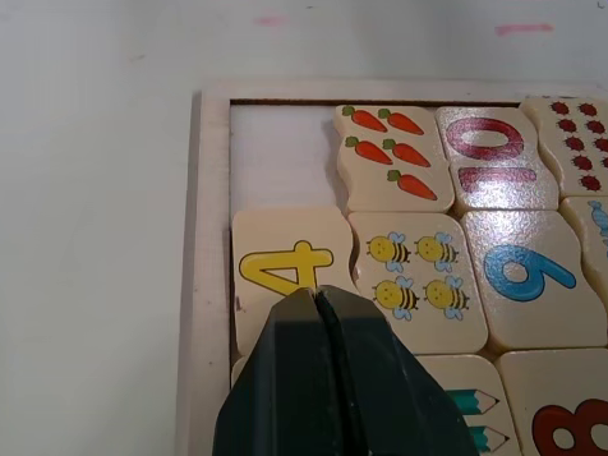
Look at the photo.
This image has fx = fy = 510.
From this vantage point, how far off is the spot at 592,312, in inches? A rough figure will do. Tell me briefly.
Estimated at 5 inches.
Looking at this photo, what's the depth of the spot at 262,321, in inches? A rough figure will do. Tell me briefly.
Its depth is about 4 inches.
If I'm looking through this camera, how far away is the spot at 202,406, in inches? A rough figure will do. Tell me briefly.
The spot at 202,406 sits about 4 inches away.
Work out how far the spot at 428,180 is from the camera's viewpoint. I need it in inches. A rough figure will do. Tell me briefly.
Its depth is about 5 inches.
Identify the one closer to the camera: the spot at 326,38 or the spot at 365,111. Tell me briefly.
The spot at 365,111.
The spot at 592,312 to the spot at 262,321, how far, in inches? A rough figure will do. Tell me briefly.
3 inches
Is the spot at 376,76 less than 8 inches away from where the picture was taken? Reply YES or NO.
YES
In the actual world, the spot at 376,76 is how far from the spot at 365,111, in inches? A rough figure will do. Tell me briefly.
They're about 1 inch apart.
